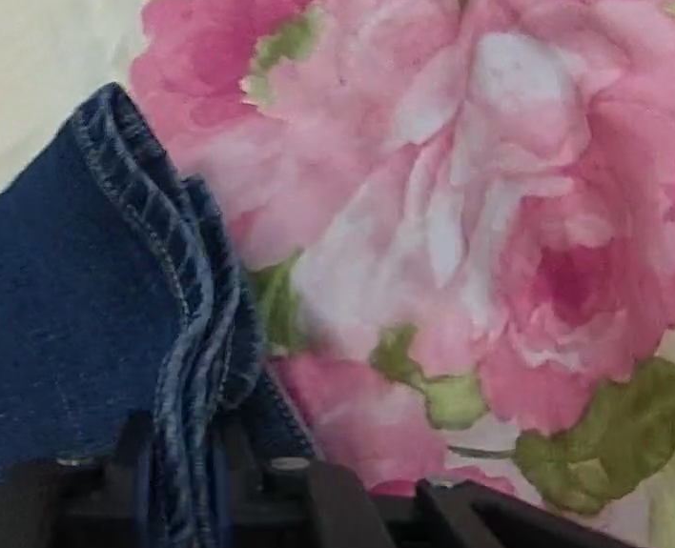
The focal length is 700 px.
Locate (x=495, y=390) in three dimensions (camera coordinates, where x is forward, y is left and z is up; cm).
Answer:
(17.1, -3.9, -2.8)

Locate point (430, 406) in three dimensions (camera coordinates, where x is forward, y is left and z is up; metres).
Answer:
(0.174, -0.024, -0.032)

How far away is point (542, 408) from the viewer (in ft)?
0.538

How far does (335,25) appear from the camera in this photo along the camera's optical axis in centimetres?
22.0

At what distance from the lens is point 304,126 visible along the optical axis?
21.5 cm

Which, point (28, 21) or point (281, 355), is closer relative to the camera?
point (281, 355)

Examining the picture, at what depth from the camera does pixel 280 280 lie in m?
0.200

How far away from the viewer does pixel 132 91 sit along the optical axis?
9.30 inches

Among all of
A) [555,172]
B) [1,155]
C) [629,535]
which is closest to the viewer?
[629,535]

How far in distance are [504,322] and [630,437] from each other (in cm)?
4.6

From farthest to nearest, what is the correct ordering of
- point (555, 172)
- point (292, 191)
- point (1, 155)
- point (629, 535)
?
point (1, 155) > point (292, 191) > point (555, 172) > point (629, 535)

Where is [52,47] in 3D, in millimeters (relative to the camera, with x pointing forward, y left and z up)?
(263, 113, 93)

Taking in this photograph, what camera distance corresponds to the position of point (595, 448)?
151 millimetres

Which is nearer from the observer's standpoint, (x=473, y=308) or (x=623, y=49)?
(x=623, y=49)

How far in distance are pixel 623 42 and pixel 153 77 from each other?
15.5 centimetres

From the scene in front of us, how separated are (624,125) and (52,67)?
21.3 centimetres

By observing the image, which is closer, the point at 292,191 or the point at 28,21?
the point at 292,191

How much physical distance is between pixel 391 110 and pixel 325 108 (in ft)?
0.071

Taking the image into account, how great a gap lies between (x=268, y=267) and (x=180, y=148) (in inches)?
2.12

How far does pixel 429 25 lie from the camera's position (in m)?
0.201

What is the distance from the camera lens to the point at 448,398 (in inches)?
6.84

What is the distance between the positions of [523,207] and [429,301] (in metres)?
0.035

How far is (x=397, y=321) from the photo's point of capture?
0.611ft
